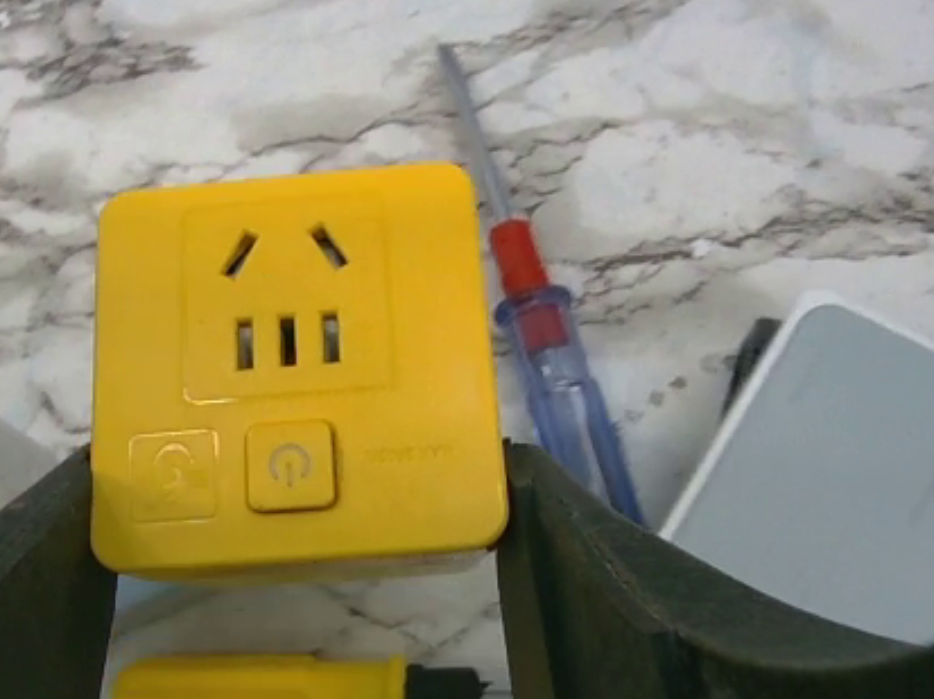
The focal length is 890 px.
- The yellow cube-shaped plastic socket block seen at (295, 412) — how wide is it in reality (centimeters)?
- About 5.7 centimeters
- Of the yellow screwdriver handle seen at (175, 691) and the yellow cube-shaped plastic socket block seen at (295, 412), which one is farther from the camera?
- The yellow screwdriver handle
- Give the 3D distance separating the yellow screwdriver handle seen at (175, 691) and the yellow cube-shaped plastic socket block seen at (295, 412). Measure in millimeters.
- About 145 millimeters
